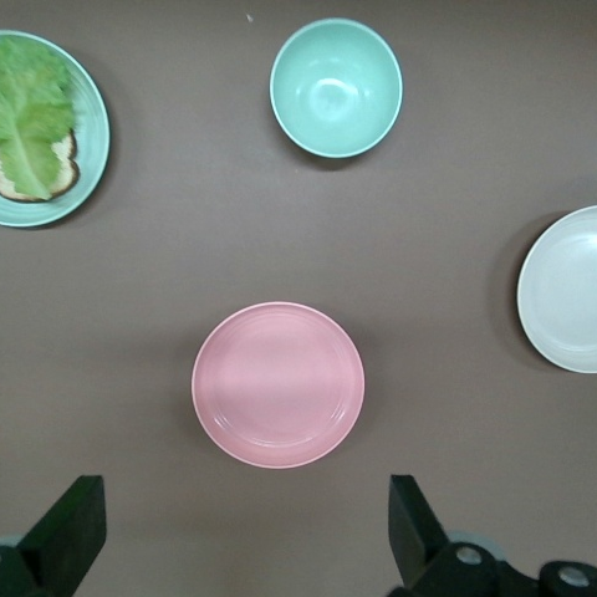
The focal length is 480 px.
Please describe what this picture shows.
The picture shows a top-down view of a grey-brown surface with a pink plate, a mint-green bowl, a partly visible white dish, and a mint-green plate holding bread and lettuce, with dark gripper fingers at the lower edge.
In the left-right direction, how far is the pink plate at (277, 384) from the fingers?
Right by 9 mm.
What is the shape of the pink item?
The pink item is round.
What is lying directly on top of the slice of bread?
A lettuce leaf
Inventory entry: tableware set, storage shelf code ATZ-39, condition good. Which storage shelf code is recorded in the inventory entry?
ATZ-39
